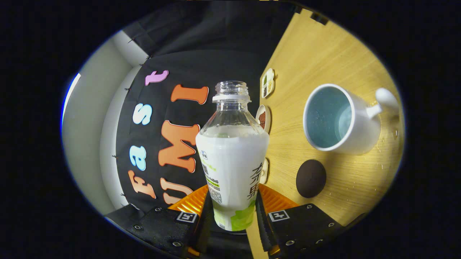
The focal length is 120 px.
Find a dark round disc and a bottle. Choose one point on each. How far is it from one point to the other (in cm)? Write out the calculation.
Dark round disc: pixel (311, 175), depth ≈ 17.4 cm
Bottle: pixel (231, 139), depth ≈ 7.5 cm
Gap across the image ≈ 17.2 cm
Depth gap = 17.4 − 7.5 = 9.9 cm
Straight-line distance = √(gap across the image² + depth gap²) = √(17.2² + 9.9²) = 19.8 cm
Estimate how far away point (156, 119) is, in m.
0.717
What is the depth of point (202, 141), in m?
0.080
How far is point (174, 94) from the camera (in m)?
0.741
